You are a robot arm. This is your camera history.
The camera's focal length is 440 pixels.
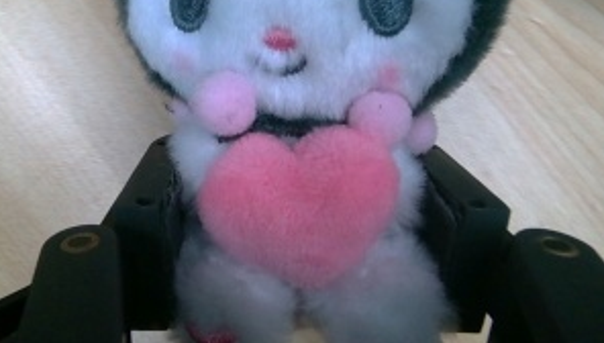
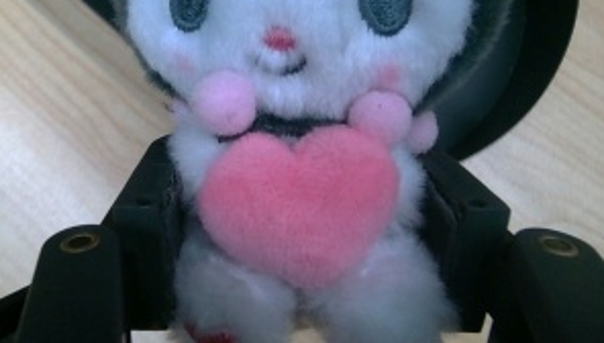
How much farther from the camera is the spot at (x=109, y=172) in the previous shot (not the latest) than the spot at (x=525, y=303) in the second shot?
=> 8.0cm
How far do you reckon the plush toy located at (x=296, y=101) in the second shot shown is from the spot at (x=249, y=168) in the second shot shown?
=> 1.4cm
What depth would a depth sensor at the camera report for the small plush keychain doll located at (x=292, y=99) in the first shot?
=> 7.4cm
